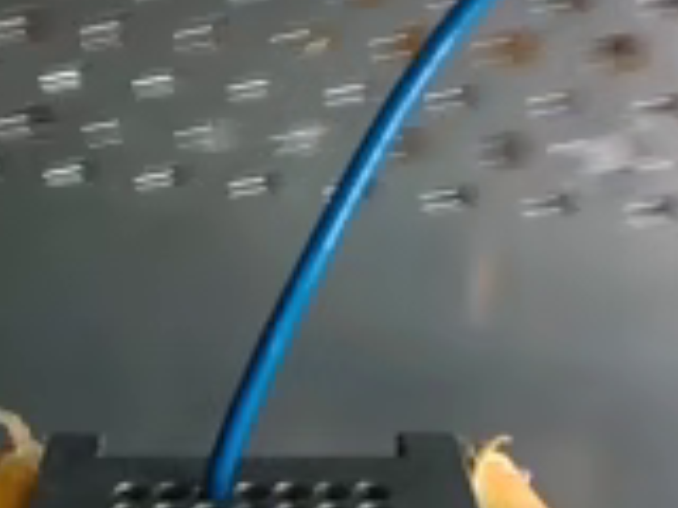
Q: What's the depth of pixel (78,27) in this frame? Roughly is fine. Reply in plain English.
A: The camera depth at pixel (78,27) is 0.26 m.
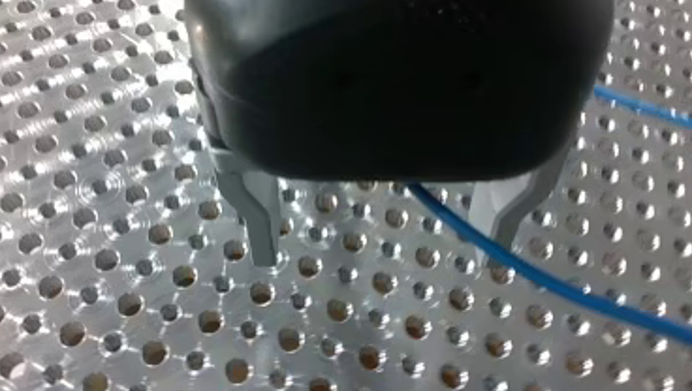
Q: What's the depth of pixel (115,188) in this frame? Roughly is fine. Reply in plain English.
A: The camera depth at pixel (115,188) is 0.22 m.
